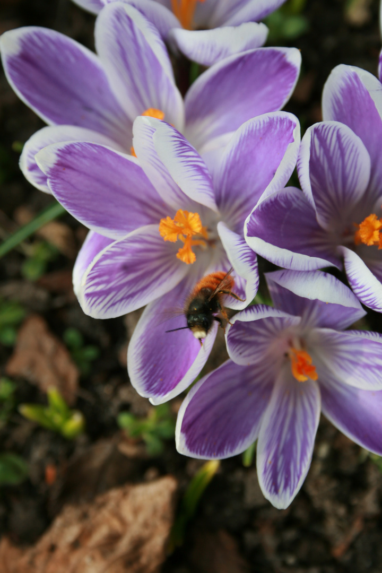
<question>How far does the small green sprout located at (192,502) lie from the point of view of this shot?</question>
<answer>8.0 in</answer>
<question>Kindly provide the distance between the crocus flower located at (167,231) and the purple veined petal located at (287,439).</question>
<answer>2.0 in</answer>
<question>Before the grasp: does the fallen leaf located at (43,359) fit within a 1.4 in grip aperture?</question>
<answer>yes</answer>
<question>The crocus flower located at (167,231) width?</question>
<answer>2.4 in</answer>
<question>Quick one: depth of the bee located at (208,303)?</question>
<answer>6.1 in</answer>
